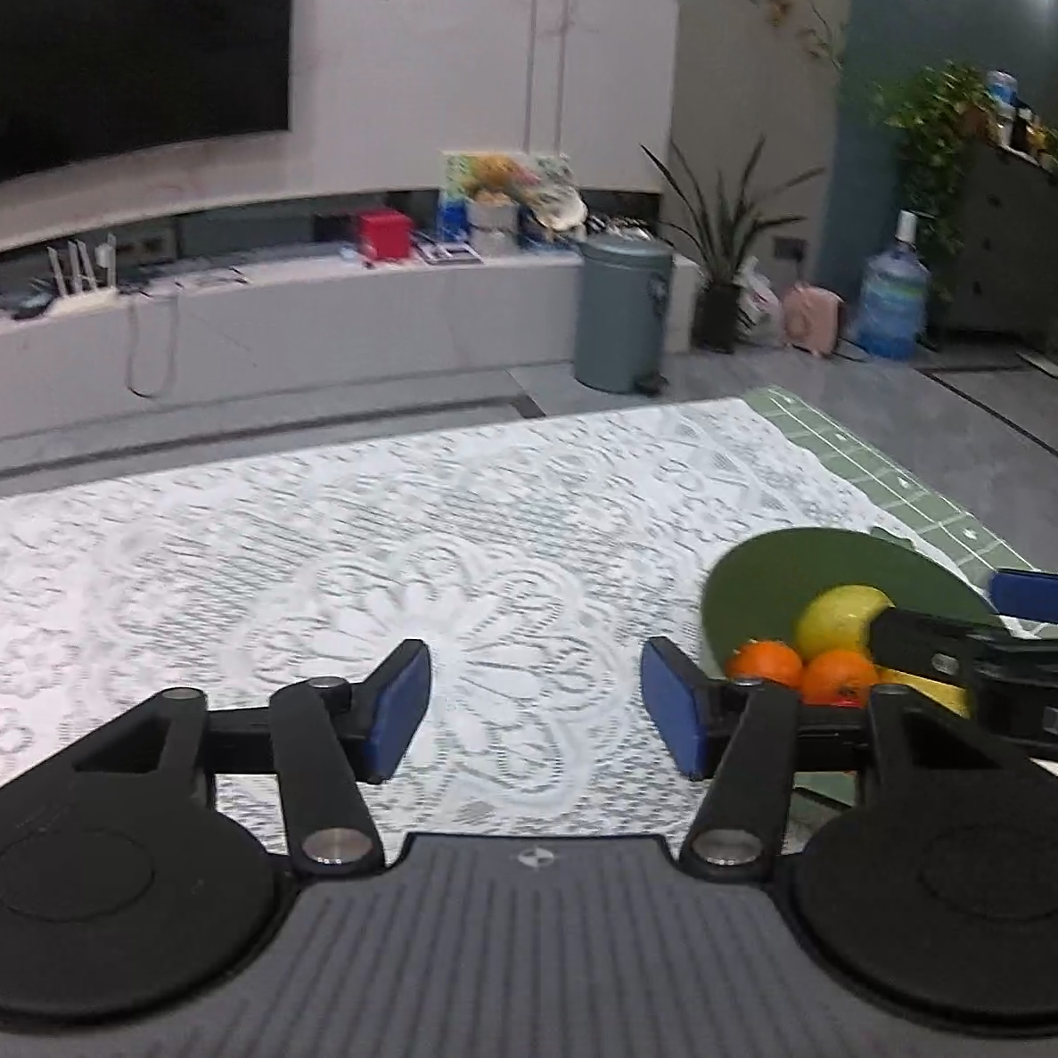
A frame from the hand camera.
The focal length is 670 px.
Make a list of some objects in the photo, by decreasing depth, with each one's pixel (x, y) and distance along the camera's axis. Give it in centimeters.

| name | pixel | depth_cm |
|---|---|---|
| blue water jug | [890, 319] | 223.0 |
| pink suitcase | [811, 314] | 216.9 |
| potted snake plant | [722, 232] | 199.5 |
| red box | [384, 235] | 171.3 |
| gray trash can | [625, 285] | 165.4 |
| green bowl | [760, 589] | 38.1 |
| orange fruit | [775, 661] | 34.7 |
| orange fruit | [840, 676] | 31.8 |

